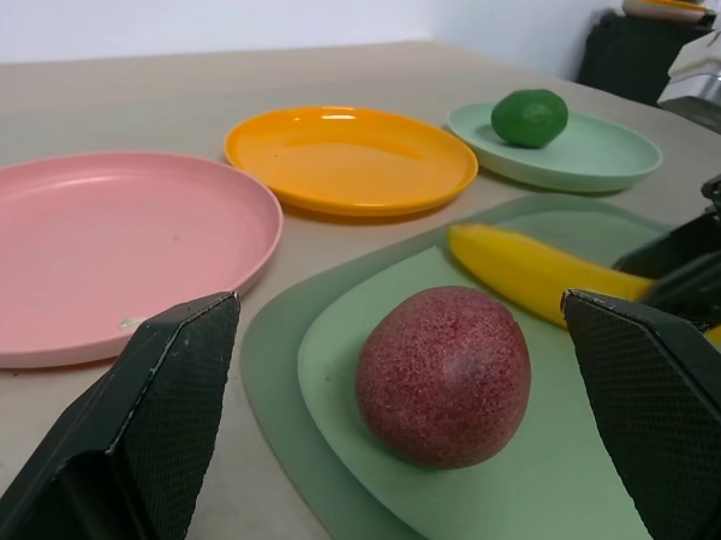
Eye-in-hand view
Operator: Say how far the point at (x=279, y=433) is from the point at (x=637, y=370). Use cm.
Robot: 13.3
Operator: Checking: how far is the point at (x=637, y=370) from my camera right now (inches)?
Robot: 3.0
